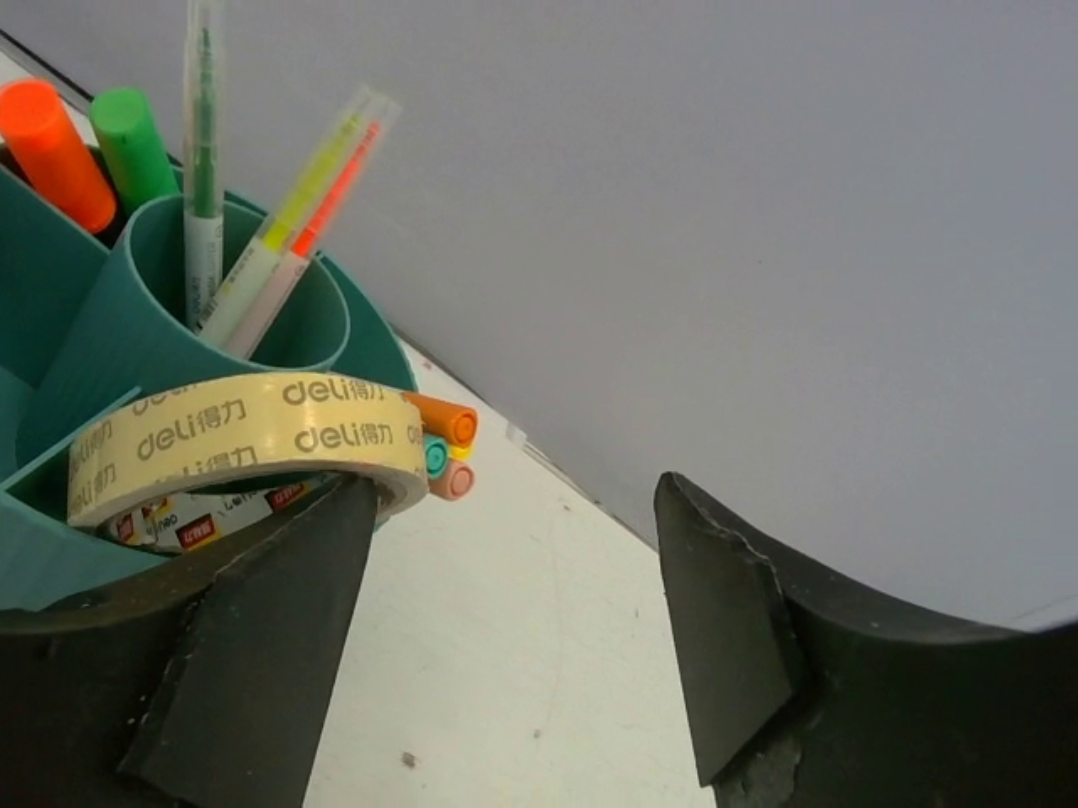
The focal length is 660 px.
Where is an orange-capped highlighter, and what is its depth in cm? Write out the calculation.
Pixel: (51, 152)
Endpoints: (26, 173), (81, 142)
Apparent span = √((81 − 26)² + (173 − 142)²) = 63 px
Physical span ≈ 1.6 cm
Distance = focal length × physical span / apparent span = 660 × 1.6 / 63 = 16.8 cm
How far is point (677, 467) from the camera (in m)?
0.496
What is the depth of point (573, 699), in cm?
34.0
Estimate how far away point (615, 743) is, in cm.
34.2
